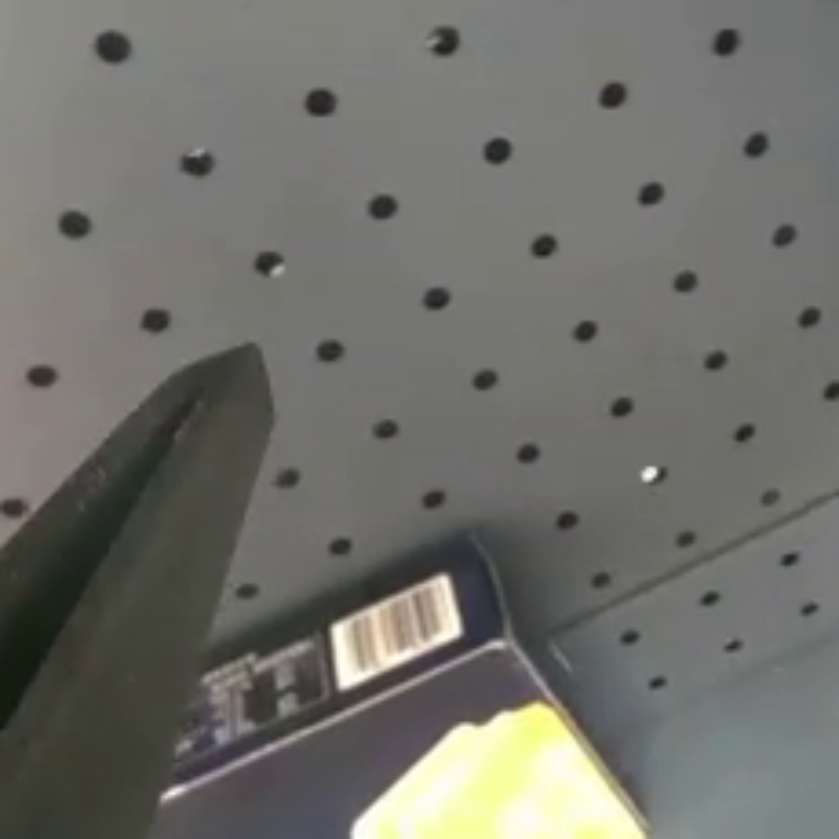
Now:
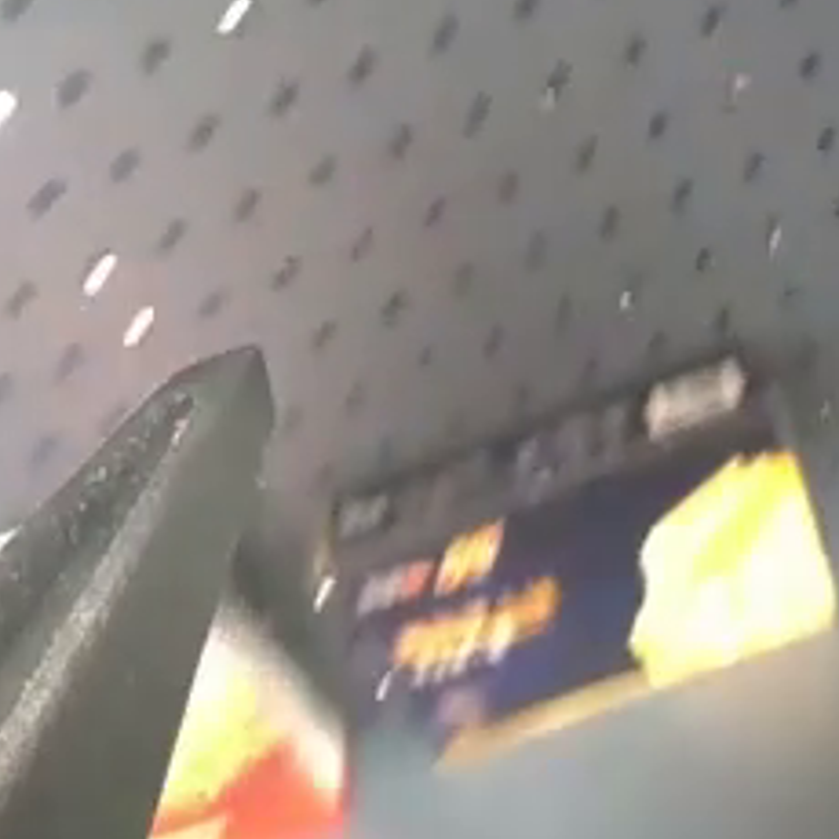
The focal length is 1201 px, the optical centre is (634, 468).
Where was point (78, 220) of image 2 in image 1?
out of view
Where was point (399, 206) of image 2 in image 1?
out of view
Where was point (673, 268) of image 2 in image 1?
[341, 449]
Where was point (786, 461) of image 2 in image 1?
[539, 709]
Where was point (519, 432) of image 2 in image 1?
hidden
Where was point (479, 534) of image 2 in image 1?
out of view
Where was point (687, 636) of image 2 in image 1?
out of view
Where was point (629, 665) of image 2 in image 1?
out of view
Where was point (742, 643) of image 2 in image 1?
out of view
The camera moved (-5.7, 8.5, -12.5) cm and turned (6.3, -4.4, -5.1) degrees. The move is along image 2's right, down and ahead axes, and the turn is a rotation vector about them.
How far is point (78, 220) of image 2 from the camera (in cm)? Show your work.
In image 1: out of view, so can't triangulate
Depth by eye ≈ 34.1 cm
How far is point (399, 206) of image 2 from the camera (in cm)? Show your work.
In image 1: out of view, so can't triangulate
Depth by eye ≈ 35.8 cm
